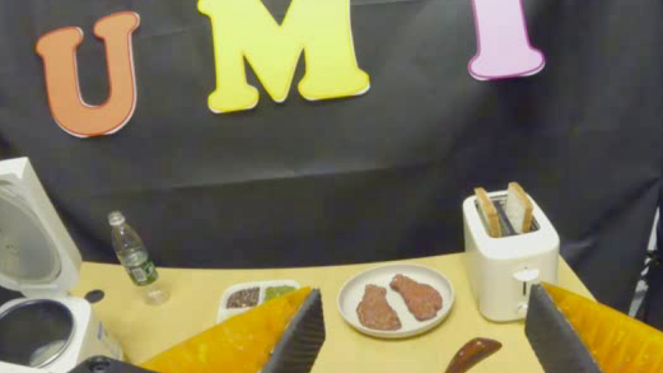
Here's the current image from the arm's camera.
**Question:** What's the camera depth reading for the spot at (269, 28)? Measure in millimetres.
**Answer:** Somewhere near 809 millimeters.

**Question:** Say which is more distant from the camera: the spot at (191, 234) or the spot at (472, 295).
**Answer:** the spot at (191, 234)

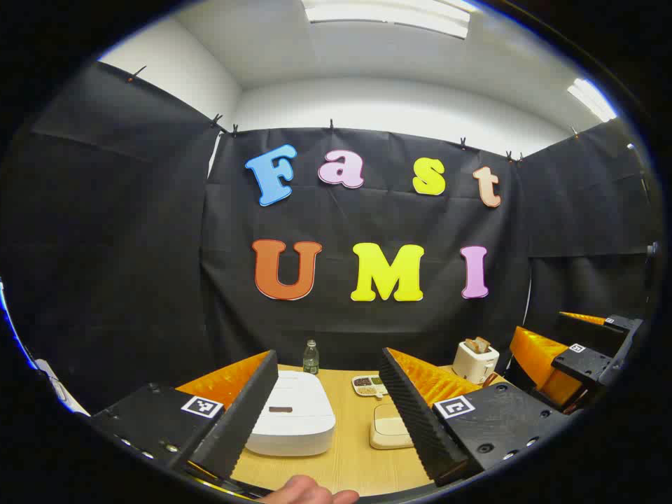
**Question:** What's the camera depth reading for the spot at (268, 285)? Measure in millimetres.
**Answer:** Somewhere near 896 millimeters.

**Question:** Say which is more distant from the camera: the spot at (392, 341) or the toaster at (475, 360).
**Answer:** the spot at (392, 341)

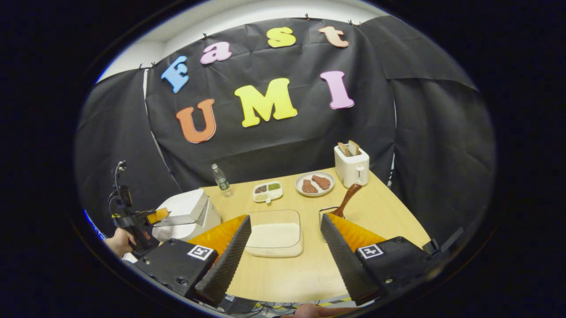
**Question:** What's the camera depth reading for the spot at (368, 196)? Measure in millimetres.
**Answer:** Somewhere near 539 millimeters.

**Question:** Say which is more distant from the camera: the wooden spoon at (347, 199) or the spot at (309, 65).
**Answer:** the spot at (309, 65)

